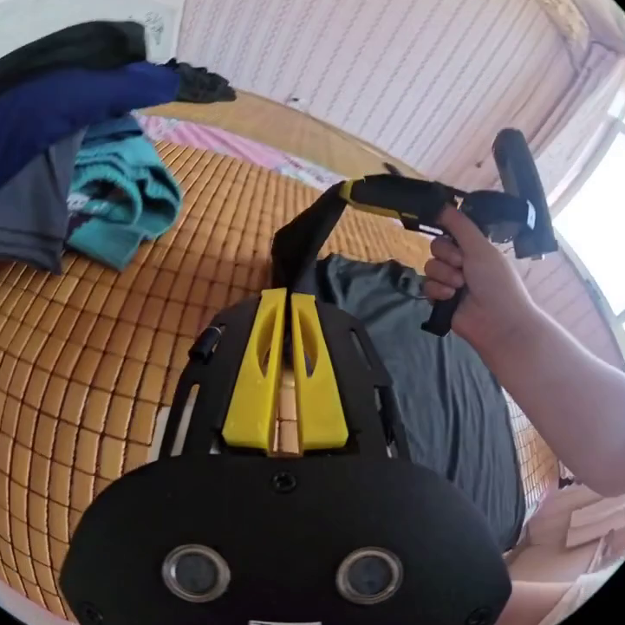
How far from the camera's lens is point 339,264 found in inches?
18.38

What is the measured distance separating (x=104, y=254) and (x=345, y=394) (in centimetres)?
35.5

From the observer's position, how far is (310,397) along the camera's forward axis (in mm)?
74

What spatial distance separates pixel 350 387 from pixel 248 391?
0.107 ft

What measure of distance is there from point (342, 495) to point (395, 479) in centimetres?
1.3

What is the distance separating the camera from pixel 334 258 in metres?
0.462

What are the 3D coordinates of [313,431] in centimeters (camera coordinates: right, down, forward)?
(0.1, 3.4, 6.5)

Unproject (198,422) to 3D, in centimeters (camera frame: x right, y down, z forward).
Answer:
(-3.2, 3.3, 6.3)

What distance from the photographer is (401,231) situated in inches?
27.93

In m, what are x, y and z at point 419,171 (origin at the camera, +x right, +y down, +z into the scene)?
(0.762, -0.951, 1.421)

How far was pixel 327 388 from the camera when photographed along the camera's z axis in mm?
77

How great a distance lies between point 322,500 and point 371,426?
1.07 inches

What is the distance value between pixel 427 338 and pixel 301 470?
500 millimetres

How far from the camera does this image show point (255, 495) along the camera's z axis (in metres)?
0.046

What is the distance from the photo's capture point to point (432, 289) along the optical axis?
0.691 ft

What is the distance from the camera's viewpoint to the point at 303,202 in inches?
21.32

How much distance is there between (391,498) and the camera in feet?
0.151
